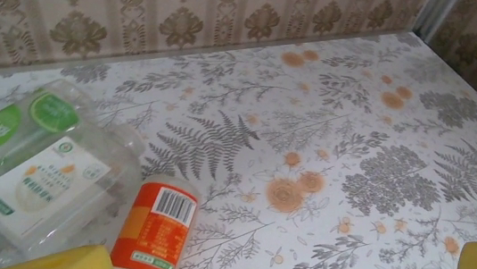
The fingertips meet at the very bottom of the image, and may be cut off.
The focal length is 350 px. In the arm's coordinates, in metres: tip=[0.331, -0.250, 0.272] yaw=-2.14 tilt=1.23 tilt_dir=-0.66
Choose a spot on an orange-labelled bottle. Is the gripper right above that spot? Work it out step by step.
Orange-labelled bottle: pixel (153, 239)
Where the gripper would land: below the image
Offset right in the image: about -0.059 m
Offset up in the image: about 0.093 m
Image right, in the arm's axes = (cos(yaw), sin(yaw)) = (cos(-2.14), sin(-2.14)) = (-0.539, -0.842)
Image up, in the arm's axes = (-sin(yaw), cos(yaw)) = (0.842, -0.539)
Move = offset right * image right + offset up * image up = -0.059 * (-0.539, -0.842) + 0.093 * (0.842, -0.539) = (0.110, 0.000) m
Target = tip + move = (0.331, -0.250) + (0.110, 0.000) = (0.441, -0.250) m
Distance to move = sqrt(0.110^2 + 0.000^2) = 0.110 m
Lined up (within 0.02 m)? 0.110 >= 0.02, so no
